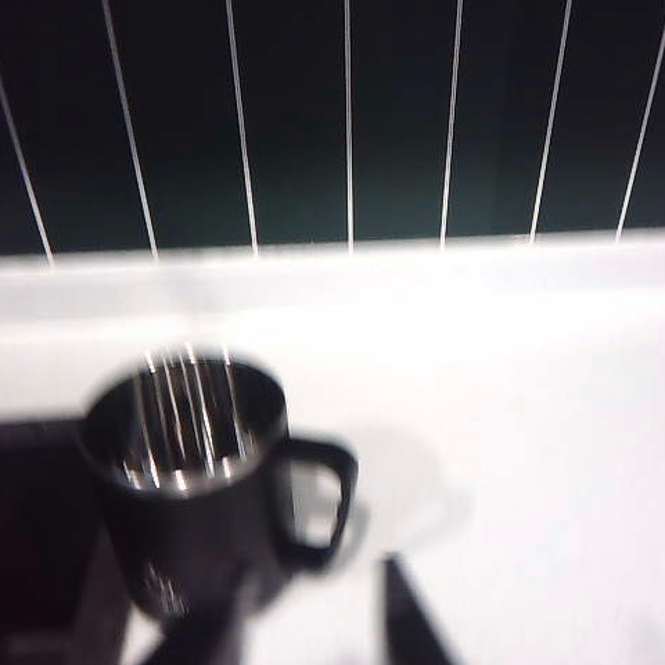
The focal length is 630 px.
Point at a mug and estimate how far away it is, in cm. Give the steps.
Location: (190, 449)
Edge pixels: (183, 349), (266, 600)
Apparent size = √((266 - 183)² + (600 - 349)²) = 264 px
Actual size ≈ 12.7 cm
Distance from the camera = focal length · actual size / apparent size = 630 · 12.7 / 264 = 30.3 cm
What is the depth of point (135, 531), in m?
0.249
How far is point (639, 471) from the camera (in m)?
0.387
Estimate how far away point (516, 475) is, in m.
0.383
